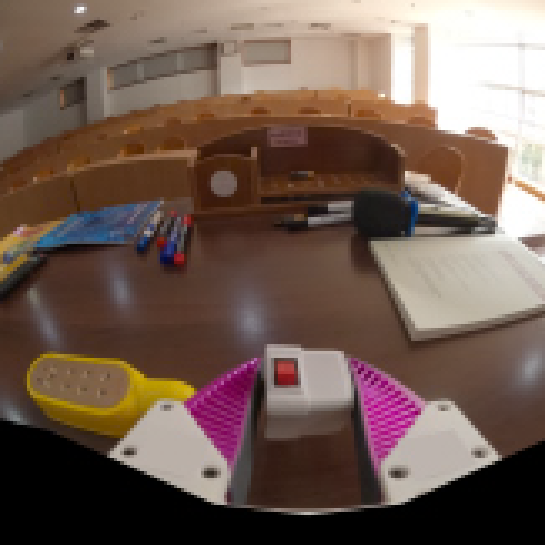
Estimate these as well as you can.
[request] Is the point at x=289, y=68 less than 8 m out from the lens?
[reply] yes
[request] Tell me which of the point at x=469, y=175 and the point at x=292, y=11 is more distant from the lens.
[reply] the point at x=292, y=11
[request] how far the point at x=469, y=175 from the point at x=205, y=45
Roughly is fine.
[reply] 6.4 m
